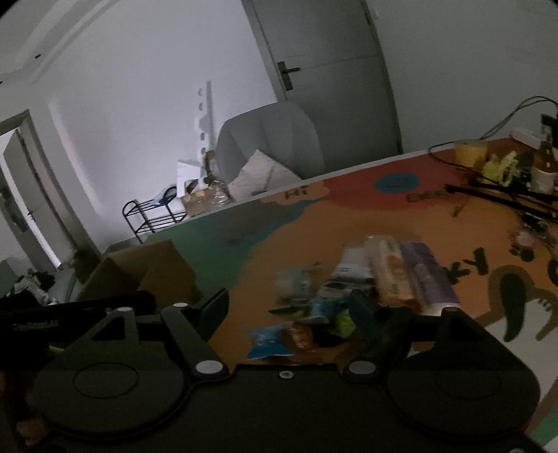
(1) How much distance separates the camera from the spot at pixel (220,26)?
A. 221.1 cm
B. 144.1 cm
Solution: B. 144.1 cm
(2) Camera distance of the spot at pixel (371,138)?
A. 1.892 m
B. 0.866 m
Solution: A. 1.892 m
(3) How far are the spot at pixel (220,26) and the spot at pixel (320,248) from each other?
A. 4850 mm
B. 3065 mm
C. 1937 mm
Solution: C. 1937 mm
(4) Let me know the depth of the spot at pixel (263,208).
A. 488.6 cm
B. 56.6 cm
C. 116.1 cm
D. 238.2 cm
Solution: B. 56.6 cm
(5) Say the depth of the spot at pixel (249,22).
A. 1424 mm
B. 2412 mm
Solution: A. 1424 mm
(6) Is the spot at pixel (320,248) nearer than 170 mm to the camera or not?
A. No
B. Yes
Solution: A. No
